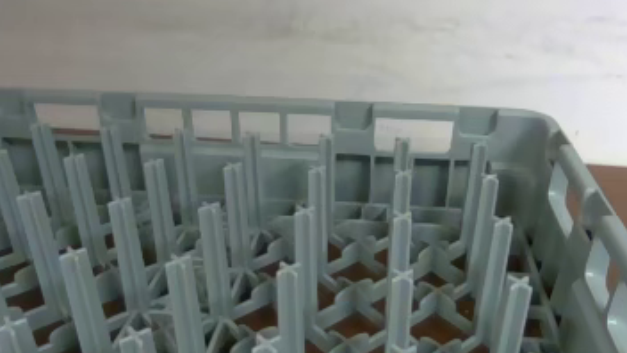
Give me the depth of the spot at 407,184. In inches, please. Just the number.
15.4

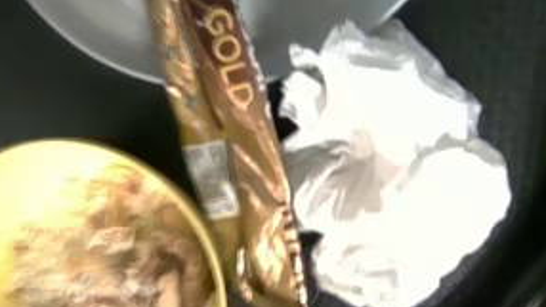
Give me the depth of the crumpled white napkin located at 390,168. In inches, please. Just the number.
8.0

